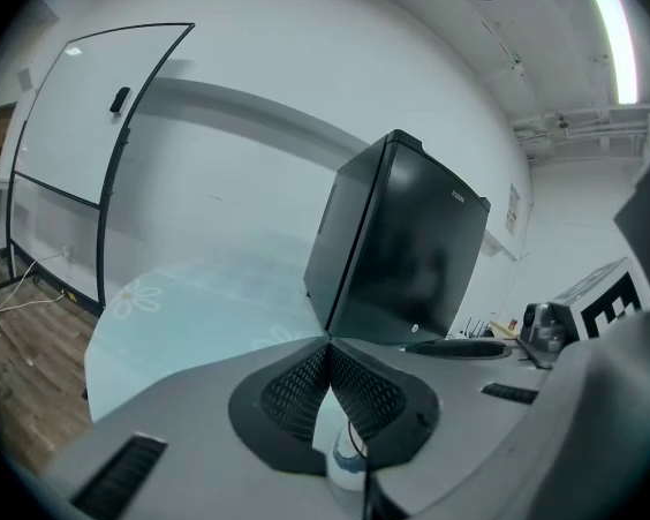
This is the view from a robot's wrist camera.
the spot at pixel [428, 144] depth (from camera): 83.7 cm.
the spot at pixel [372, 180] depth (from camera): 32.5 cm.
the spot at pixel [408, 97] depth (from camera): 73.0 cm.
